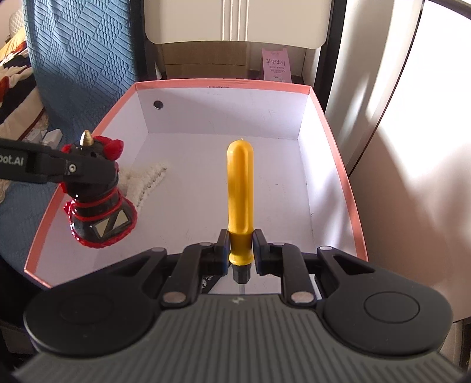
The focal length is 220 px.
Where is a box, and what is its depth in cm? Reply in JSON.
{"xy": [303, 197], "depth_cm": 32.8}
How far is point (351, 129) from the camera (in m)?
0.464
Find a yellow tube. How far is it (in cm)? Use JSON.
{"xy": [239, 150], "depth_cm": 10.9}
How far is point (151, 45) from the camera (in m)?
0.306
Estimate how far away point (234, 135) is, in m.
0.411
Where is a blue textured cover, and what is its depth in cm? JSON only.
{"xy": [79, 41], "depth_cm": 28.7}
